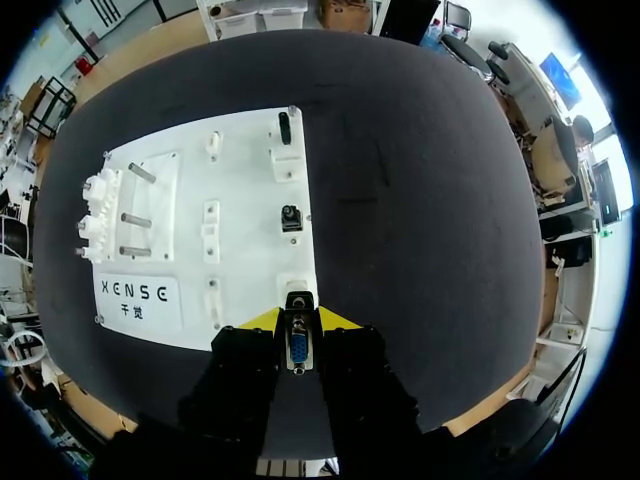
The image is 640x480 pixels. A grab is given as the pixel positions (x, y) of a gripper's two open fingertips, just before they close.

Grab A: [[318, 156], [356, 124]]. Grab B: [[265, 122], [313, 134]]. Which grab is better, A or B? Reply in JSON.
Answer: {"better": "B", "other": "misses"}

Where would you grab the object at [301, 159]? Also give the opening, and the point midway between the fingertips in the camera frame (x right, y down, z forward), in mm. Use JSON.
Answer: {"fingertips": [[261, 133], [307, 147]], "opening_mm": 45, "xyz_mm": [-22, -83, 175]}

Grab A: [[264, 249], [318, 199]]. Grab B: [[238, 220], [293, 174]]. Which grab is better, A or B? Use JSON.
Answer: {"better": "A", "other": "misses"}

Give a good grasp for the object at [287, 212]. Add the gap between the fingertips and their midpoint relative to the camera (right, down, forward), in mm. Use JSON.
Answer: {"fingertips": [[271, 221], [314, 221]], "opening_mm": 38, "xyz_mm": [-14, -10, 184]}

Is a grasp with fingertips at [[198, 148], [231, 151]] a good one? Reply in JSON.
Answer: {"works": true}

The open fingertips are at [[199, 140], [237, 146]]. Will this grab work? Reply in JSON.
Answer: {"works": true}

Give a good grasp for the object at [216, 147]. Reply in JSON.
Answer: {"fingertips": [[202, 145], [230, 147]]}

